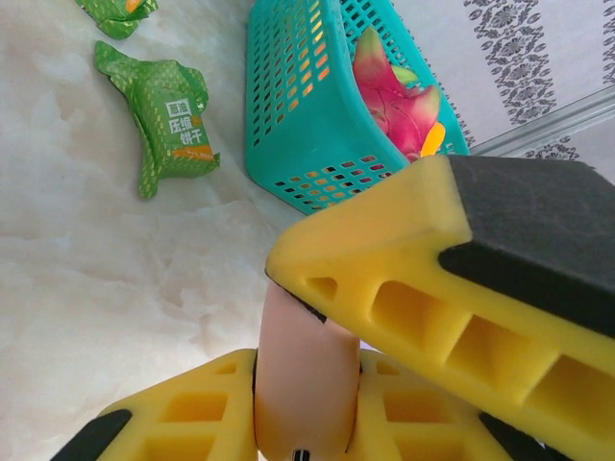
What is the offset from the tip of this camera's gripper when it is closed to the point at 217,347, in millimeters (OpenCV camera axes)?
(-44, 25, 103)

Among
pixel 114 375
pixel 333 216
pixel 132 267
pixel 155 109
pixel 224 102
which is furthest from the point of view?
pixel 224 102

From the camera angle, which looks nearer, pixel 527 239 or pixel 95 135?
pixel 527 239

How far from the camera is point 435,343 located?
2.21 inches

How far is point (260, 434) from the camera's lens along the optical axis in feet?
0.240

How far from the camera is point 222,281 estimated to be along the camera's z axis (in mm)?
215

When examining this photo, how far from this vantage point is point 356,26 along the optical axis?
1.283ft

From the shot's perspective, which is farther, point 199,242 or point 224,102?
point 224,102

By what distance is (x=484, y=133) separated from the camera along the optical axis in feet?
2.215

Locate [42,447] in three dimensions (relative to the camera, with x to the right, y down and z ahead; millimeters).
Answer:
(-86, 71, 125)

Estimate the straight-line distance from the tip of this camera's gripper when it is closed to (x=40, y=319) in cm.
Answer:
10.5

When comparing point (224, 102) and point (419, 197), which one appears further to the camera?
point (224, 102)

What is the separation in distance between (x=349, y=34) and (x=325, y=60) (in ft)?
0.739

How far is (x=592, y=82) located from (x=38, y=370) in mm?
764

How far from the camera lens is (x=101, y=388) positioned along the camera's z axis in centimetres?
14.5

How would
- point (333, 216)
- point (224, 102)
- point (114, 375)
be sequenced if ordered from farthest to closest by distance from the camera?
point (224, 102) → point (114, 375) → point (333, 216)

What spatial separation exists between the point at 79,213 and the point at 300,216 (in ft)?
0.571

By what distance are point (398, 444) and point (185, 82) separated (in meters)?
0.226

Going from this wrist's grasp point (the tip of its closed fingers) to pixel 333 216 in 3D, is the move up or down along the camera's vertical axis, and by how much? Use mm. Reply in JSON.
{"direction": "up", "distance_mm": 38}

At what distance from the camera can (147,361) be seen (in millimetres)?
164

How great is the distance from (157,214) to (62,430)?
102 mm

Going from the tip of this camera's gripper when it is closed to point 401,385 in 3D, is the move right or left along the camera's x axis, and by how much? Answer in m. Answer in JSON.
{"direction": "right", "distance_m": 0.019}

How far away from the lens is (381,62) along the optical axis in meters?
0.317

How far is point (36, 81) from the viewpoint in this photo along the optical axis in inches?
6.55

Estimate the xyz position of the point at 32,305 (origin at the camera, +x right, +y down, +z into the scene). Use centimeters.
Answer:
(-9.8, 2.6, 13.6)

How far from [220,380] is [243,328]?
14.3 centimetres

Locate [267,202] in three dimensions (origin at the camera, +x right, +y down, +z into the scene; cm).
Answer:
(-2.4, -2.3, 27.7)
